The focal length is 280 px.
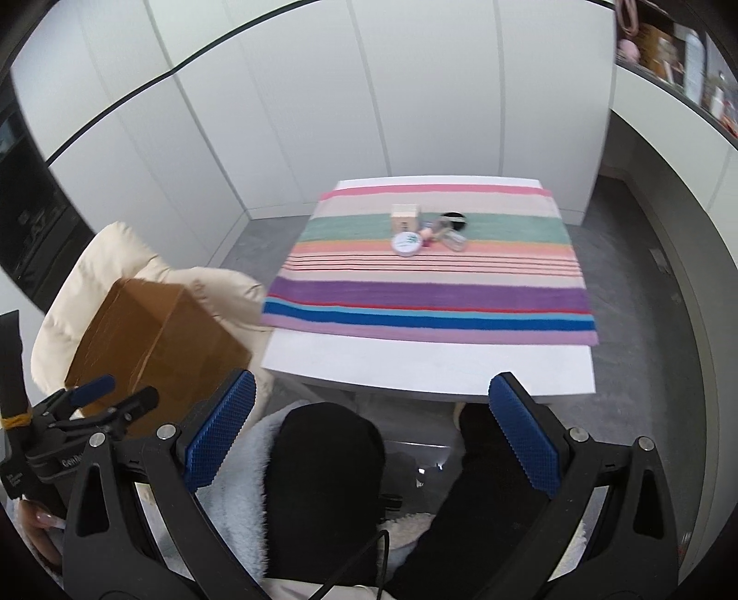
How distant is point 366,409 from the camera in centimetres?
83.8

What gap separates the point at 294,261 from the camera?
1.926 feet

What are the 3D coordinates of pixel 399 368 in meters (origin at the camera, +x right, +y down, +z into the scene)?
(0.044, 0.109, 0.405)

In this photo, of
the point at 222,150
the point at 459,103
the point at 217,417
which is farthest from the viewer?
the point at 222,150

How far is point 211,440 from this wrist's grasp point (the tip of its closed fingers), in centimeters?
7.8

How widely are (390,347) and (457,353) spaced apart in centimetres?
10.2

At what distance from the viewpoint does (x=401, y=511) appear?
2.041 feet

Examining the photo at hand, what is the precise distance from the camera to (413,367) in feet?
1.319

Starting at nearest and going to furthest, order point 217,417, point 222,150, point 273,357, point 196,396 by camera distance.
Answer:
point 217,417 → point 196,396 → point 273,357 → point 222,150

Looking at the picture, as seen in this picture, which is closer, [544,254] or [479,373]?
[479,373]

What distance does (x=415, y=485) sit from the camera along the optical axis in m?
0.664

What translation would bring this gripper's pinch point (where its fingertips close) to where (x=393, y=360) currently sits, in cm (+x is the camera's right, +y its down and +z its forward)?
(3.4, 6.3, 28.5)

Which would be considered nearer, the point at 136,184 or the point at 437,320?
the point at 437,320

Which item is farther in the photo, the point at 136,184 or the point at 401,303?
the point at 136,184

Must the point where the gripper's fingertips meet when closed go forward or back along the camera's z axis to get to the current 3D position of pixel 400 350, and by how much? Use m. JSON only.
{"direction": "forward", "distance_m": 0.293}

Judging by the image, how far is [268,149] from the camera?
1.142 m

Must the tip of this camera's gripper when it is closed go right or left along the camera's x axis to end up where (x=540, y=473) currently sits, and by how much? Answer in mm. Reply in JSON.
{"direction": "right", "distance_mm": 51}

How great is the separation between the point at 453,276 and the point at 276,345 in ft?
1.082

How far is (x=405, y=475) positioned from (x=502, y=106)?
1230 millimetres

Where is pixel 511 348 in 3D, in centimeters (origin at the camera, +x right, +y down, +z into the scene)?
(21.2, 8.1, 38.1)

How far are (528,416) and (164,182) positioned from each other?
4.646ft

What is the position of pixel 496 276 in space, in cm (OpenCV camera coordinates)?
(22.1, -3.0, 46.0)

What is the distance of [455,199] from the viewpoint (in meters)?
0.602

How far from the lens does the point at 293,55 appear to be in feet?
2.441

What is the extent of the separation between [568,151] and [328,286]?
40.56 inches

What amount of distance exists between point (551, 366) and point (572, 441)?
1.183ft

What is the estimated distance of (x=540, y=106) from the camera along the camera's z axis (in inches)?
27.40
